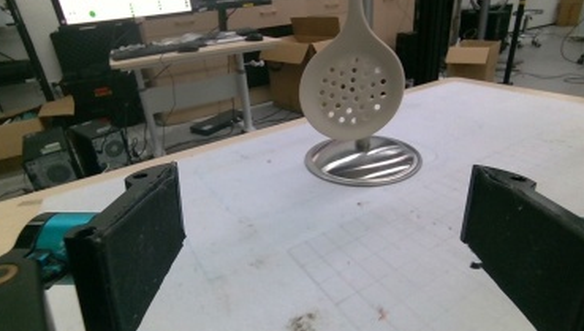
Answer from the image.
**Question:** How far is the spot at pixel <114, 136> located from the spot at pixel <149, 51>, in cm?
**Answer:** 43.4 centimeters

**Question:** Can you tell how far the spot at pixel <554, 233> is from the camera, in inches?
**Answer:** 2.5 inches

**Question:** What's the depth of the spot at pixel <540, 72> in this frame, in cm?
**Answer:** 312.6 centimeters

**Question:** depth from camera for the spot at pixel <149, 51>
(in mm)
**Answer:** 1594 millimeters

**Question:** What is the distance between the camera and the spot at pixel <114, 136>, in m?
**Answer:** 1.606 meters

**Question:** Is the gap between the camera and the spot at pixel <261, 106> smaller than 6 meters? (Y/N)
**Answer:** Y

